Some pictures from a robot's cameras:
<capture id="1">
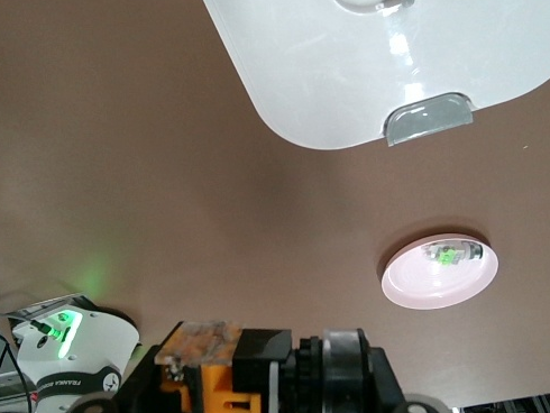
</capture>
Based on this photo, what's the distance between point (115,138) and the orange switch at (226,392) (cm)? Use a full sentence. The Euclidean distance from point (115,138) to the orange switch at (226,392) measures 44.3 cm.
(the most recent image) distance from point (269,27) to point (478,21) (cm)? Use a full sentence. From point (269,27) to point (478,21) it is 13.2 cm.
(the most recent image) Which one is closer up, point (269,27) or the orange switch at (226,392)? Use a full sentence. Of point (269,27) and the orange switch at (226,392), the lower depth value goes to the orange switch at (226,392).
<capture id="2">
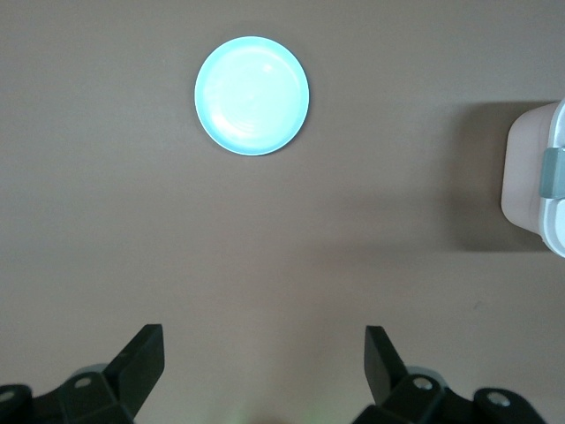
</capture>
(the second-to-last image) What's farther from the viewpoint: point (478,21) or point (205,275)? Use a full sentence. Between point (478,21) and point (205,275), the one lying at greater depth is point (205,275).
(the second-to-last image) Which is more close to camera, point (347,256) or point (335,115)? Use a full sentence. Of point (347,256) and point (335,115), the lower depth value goes to point (335,115).
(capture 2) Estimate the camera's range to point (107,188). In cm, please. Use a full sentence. The distance from the camera to point (107,188) is 59.5 cm.
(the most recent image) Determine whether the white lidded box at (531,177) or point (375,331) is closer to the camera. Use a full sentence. The nearer to the camera, of the white lidded box at (531,177) and point (375,331), is point (375,331).
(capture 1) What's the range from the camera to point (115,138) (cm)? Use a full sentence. From the lens, point (115,138) is about 51.1 cm away.
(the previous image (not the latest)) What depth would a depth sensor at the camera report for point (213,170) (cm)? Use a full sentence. The camera depth at point (213,170) is 54.4 cm.
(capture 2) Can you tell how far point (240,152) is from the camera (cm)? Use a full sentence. Point (240,152) has a depth from the camera of 57.0 cm.
